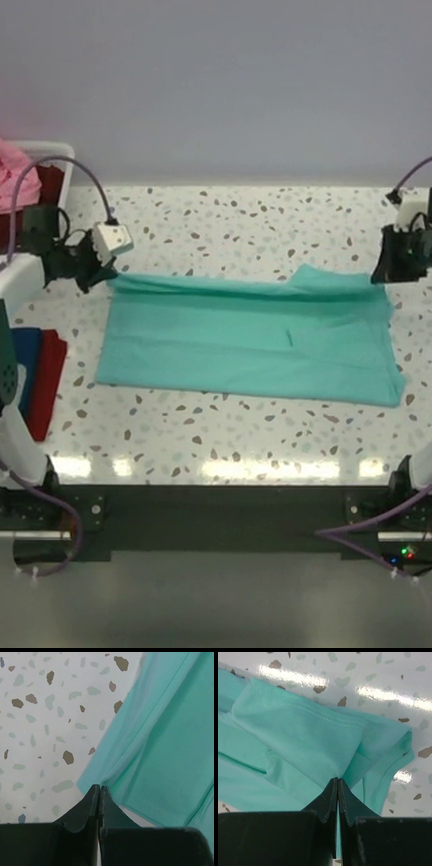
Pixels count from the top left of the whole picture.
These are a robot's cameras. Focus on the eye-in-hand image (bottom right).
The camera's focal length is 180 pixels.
Q1. Pixel (x=324, y=777) is how far from the camera?
A1. about 6.2 in

Q2. depth of pixel (x=409, y=683)
A2. about 8.4 in

Q3. what is distance of pixel (x=373, y=684) to the camera
A3. about 9.0 in

Q4. Verify: pixel (x=387, y=725) has smaller depth from the camera than pixel (x=283, y=664). Yes or no?
A4. yes

Q5. What depth would a depth sensor at the camera report for pixel (x=220, y=770)?
A5. about 14.1 in

